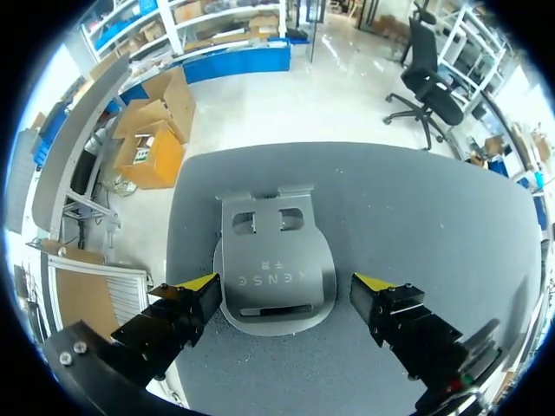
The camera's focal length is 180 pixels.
Quick one: depth of pixel column 249, row 96, in centimeters? A rough figure will do.
124cm
How far is the metal phone stand near column 273, row 259 from me, looking through this camera, in centimeters? A rough figure will do.
11cm
distance from camera to the desk near column 416, row 217, in centimeters? A rough figure will do.
14cm
Is pixel column 231, row 304 nearer to the camera than pixel column 349, row 173, or the other way round?
pixel column 231, row 304
Tell me by how much pixel column 236, row 69 is farther from the camera than pixel column 237, row 312. In centimeters, please. A rough figure will do.
119cm
is pixel column 366, row 211 further away than 10cm from cam
yes
If I'm looking through this camera, how far away is pixel column 398, row 204, in centimeters? A rough figure will do.
14cm
Measure the metal phone stand near column 273, row 259 to pixel column 236, row 69, straight line. In centimeters, please. A rough figure will do.
190cm
